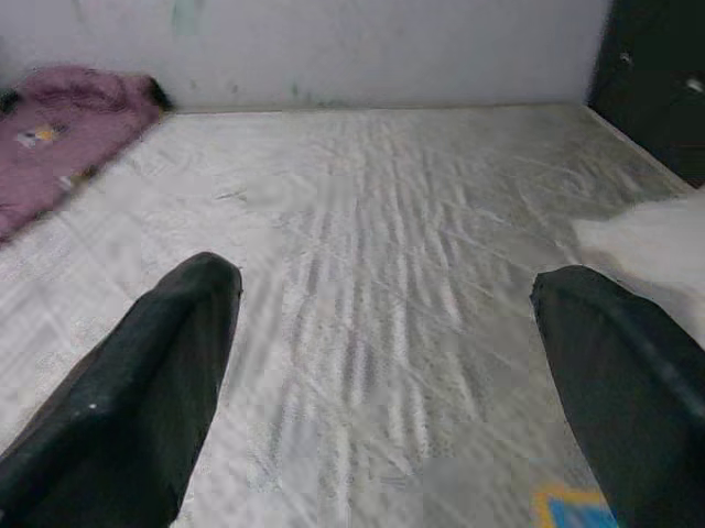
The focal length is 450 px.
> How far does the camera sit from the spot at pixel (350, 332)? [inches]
23.7 in, roughly.
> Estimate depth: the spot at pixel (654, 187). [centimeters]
I'd say 89.1 cm.
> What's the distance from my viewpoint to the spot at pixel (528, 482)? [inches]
Maybe 17.0 in.
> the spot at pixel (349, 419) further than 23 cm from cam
yes
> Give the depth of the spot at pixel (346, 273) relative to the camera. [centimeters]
The spot at pixel (346, 273) sits about 70.8 cm away.
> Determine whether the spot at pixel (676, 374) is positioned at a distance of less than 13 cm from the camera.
yes
